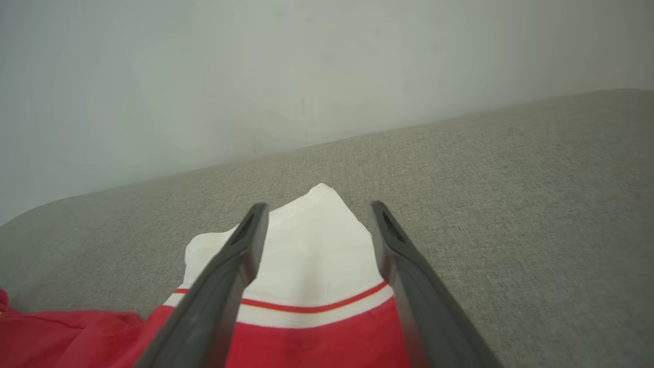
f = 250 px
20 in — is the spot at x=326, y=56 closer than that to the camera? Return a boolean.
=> true
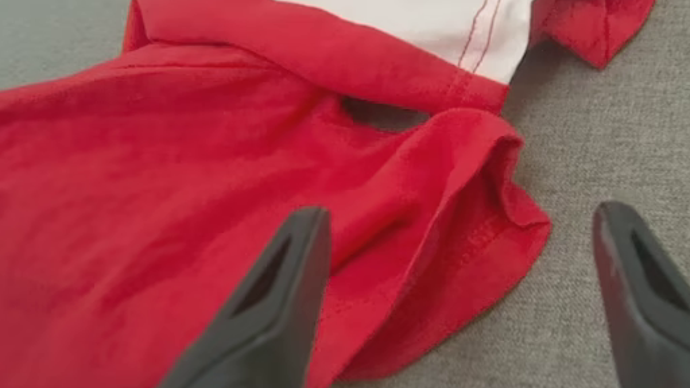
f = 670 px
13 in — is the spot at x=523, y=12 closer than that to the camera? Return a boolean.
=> true
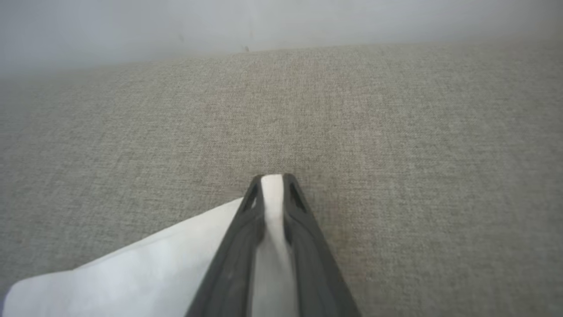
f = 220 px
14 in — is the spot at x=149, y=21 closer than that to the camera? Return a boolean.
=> true
